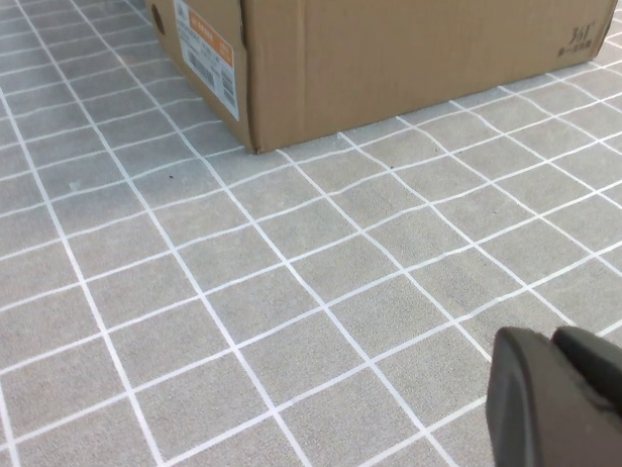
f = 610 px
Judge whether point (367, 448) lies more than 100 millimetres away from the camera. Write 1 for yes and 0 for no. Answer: 1
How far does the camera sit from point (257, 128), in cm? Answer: 39.1 centimetres or so.
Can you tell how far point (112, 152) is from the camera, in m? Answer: It's about 0.405 metres away.
